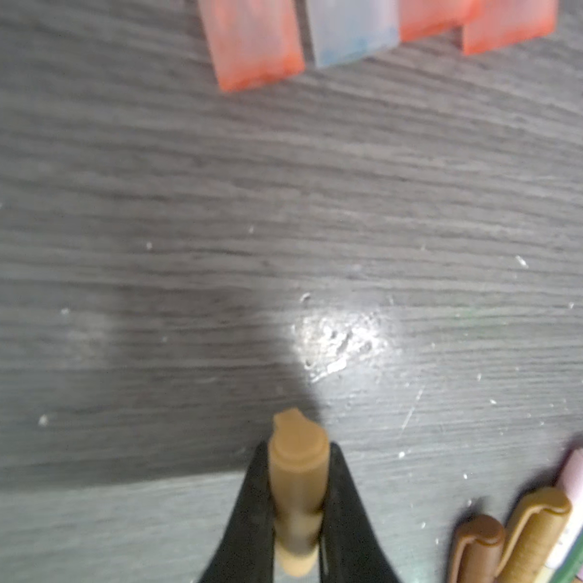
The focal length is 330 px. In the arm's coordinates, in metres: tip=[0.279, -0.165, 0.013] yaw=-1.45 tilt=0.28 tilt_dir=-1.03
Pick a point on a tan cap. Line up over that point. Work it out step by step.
Tan cap: at (296, 485)
Spot straight below the gripper: (291, 467)
Error right in the image ≈ -0.005 m
Error up in the image ≈ 0.019 m (as if seen from straight overhead; perspective puts the point's pixel below the landing spot)
Image right, in the arm's axes = (cos(yaw), sin(yaw)) = (cos(-1.45), sin(-1.45)) = (0.121, -0.993)
Image up, in the arm's axes = (-sin(yaw), cos(yaw)) = (0.993, 0.121)
Move = error right × image right + error up × image up = -0.005 × (0.121, -0.993) + 0.019 × (0.993, 0.121) = (0.018, 0.007) m
Target = tip + move = (0.279, -0.165) + (0.018, 0.007) = (0.297, -0.158) m
Distance to move = √(0.018² + 0.007²) = 0.019 m
Already lined up (within 0.02 m)? 0.019 < 0.02, so yes
